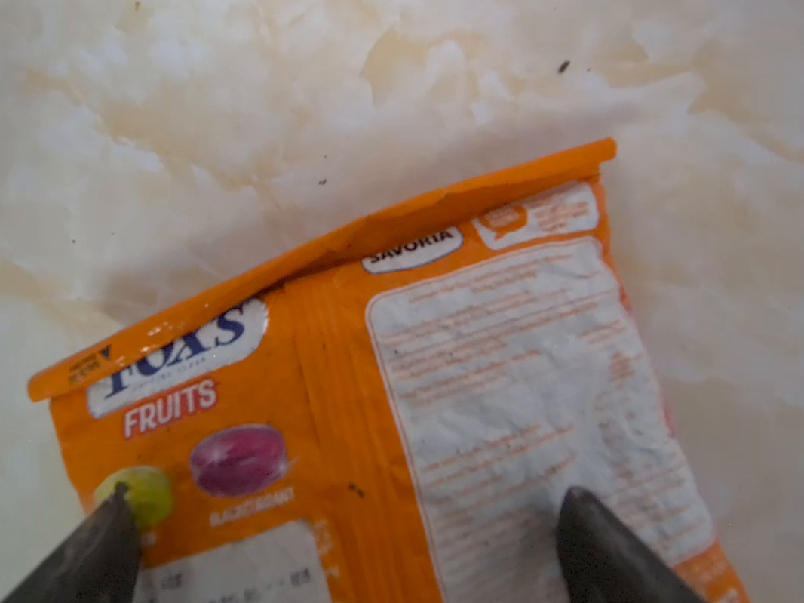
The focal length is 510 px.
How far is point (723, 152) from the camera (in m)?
0.13
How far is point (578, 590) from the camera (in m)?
0.08
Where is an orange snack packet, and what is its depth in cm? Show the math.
Position in the image: (346, 425)
Endpoints: (145, 558), (663, 401)
Size in pixels = √((663 − 145)² + (558 − 401)²) = 541 px
True size ≈ 10.2 cm
Distance = focal length × true size / size in pixels = 510 × 10.2 / 541 = 9.6 cm
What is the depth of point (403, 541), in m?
0.09
